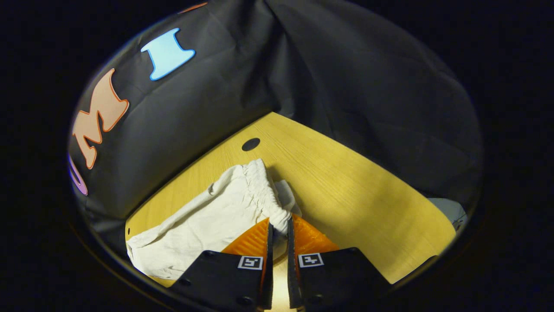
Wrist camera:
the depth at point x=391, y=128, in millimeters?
303 mm.
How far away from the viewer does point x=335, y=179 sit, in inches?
8.1 in.
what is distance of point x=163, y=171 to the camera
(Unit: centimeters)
39.4 cm.
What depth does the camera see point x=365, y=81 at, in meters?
0.285 m.
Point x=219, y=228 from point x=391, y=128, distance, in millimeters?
514 mm.
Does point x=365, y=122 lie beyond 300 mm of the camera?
Yes.
